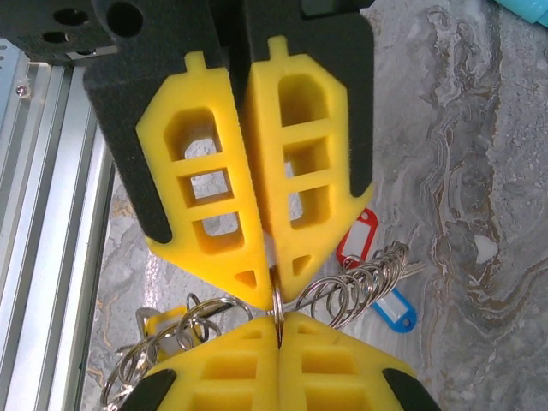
Moving sideways, through which edge could the keys at (359, 235) leave the frame after the shorter trip: right or left?
Answer: right
After applying np.flipud to the image, which would appear lower, the blue tag at (398, 312) or the keys at (359, 235)?
Answer: the keys
